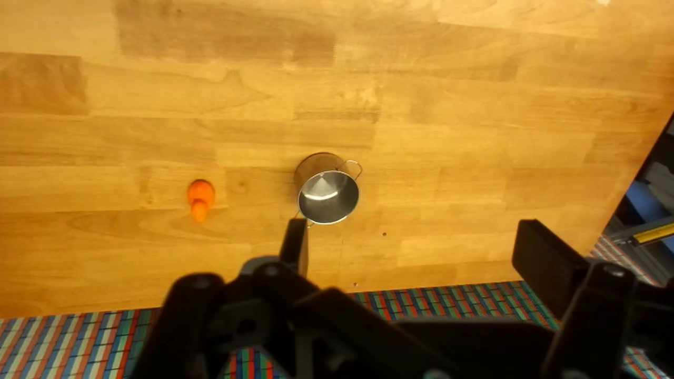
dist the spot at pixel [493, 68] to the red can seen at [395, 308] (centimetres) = Not in view.
distance from camera to the pot (centimetres) = 65.1
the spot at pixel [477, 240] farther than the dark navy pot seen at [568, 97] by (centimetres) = No dark navy pot in view.
